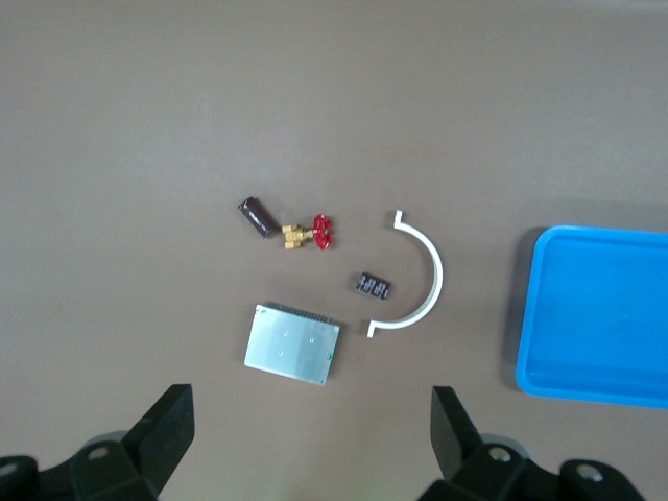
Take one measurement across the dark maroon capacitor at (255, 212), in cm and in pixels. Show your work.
Physical size ~ 6.4 cm
Opposite edges: (245, 201), (273, 233)
Apparent size = sqrt((273 - 245)**2 + (233 - 201)**2) = 43 px
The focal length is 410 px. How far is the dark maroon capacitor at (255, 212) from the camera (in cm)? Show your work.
Depth = focal length * physical size / apparent size = 410 * 6.4 / 43 = 61.0 cm
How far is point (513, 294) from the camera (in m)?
0.626
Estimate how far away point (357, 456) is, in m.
0.676
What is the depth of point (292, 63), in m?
0.597
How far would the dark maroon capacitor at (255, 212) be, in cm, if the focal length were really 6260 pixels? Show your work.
Depth = focal length * physical size / apparent size = 6260 * 6.4 / 43 = 931.7 cm
